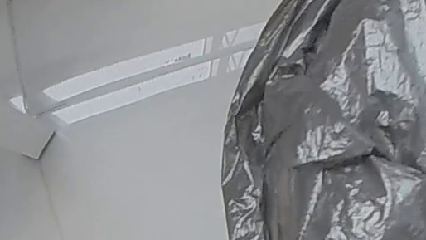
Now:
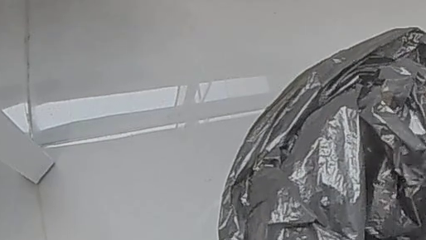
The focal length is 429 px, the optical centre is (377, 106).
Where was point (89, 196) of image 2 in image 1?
[98, 166]
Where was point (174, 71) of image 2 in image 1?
[178, 11]
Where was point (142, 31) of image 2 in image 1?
out of view
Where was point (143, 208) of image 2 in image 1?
[161, 171]
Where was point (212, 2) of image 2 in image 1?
out of view
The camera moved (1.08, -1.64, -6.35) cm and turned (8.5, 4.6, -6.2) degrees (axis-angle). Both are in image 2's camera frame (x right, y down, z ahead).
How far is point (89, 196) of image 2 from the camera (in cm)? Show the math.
Match in image 1: (98, 166)
Lens distortion: too large to triangulate
Depth ≈ 33.1 cm
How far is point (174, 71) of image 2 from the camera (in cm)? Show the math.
Match in image 1: (178, 11)
Lens distortion: too large to triangulate
Depth ≈ 40.7 cm
